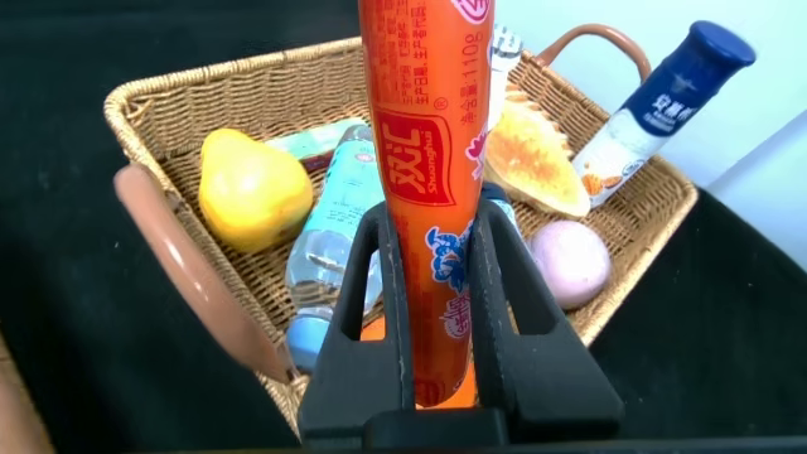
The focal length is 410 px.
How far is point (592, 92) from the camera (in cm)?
55.0
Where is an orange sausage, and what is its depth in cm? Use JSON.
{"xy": [423, 150], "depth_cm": 9.2}
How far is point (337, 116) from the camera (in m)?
0.387
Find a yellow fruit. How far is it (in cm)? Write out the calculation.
Location: (252, 189)
Opposite edges: (201, 174), (304, 220)
Size in pixels = √((304 − 201)² + (220 − 174)²) = 113 px
True size ≈ 6.6 cm
Distance = focal length × true size ÷ size in pixels = 410 × 6.6 ÷ 113 = 23.9 cm
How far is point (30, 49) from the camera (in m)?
0.324
